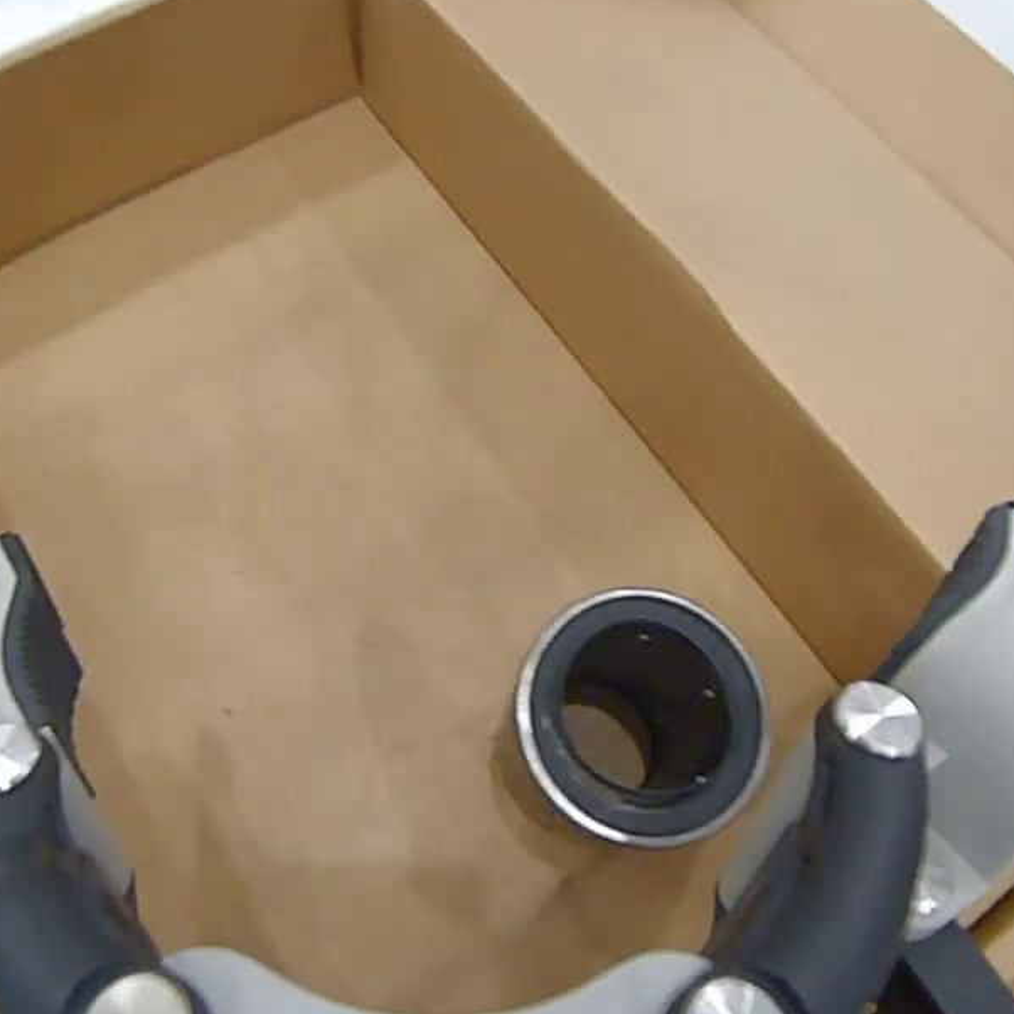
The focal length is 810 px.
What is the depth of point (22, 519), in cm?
25.0
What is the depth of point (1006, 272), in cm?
30.6
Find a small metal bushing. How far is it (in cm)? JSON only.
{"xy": [639, 699], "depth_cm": 20.4}
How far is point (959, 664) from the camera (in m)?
0.085
